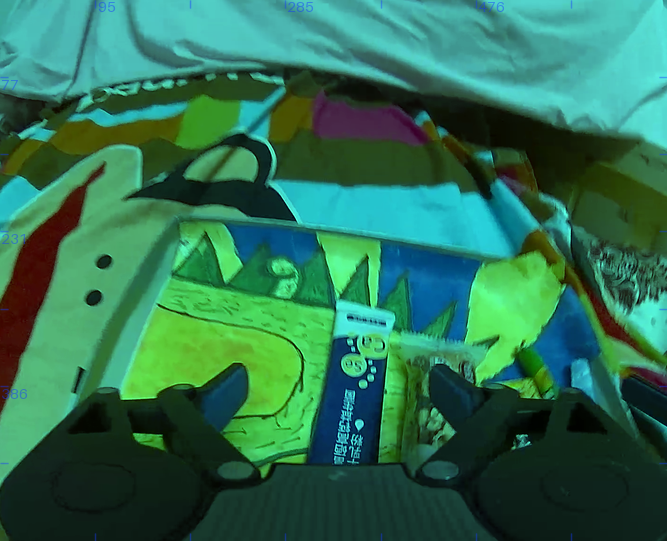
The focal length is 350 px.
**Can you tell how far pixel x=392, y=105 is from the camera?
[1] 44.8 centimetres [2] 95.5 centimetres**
[1]

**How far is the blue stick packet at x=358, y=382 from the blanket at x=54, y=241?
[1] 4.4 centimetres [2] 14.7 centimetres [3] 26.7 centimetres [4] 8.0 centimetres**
[3]

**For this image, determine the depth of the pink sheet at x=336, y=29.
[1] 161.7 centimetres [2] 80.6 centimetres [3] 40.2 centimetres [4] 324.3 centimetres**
[3]

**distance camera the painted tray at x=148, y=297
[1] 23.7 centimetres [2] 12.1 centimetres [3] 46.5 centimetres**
[1]

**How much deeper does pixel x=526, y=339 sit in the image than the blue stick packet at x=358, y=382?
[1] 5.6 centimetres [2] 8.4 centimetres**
[1]

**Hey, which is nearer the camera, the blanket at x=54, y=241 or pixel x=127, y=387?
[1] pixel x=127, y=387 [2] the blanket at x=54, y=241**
[1]

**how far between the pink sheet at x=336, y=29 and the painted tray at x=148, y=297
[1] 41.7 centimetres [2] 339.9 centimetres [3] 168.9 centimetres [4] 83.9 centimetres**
[1]

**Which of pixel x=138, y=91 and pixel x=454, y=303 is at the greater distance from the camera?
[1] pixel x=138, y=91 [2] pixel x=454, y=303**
[1]

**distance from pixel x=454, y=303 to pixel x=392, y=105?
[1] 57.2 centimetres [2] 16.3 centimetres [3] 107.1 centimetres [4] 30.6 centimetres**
[4]

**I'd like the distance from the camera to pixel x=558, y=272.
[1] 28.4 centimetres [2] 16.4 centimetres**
[1]

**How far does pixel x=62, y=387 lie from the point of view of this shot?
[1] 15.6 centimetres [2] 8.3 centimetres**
[1]

